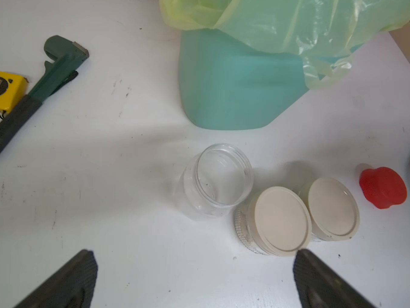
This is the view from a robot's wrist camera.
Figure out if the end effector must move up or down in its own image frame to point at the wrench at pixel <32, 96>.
Up.
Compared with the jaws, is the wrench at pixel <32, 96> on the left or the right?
Left.
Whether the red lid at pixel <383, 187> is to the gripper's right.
Yep.
